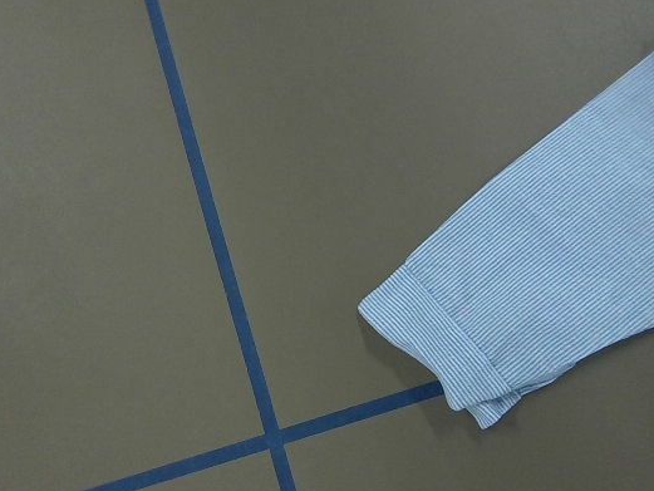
Prompt: Camera-to-surface at (x=259, y=147) range (millimeters)? A rough figure will do.
Response: 424

Prompt: From the viewpoint of this shot, is the cuff at pixel (x=448, y=343) under 700 millimeters away? Write 1 for yes and 0 for no.
Response: 1

Prompt: Depth of the surface at (x=59, y=324) from the viewer (millimeters)? A rough figure will do.
Response: 411

Prompt: What depth would a depth sensor at the camera report for the surface at (x=235, y=264) (millimeters)? A rough figure will do.
Response: 409

Prompt: I want to know how far the cuff at pixel (x=448, y=343) is from the surface at (x=59, y=324). [millimeters] A rough figure will do.
Response: 269

Prompt: What depth would a depth sensor at the camera report for the surface at (x=476, y=97) (millimeters)? A rough figure will do.
Response: 417

Prompt: Find the depth of the surface at (x=285, y=313). [millimeters] A rough figure will do.
Response: 399

Prompt: If I'm looking through this camera, how far away is the surface at (x=633, y=34) (millimeters)? A rough figure will do.
Response: 416

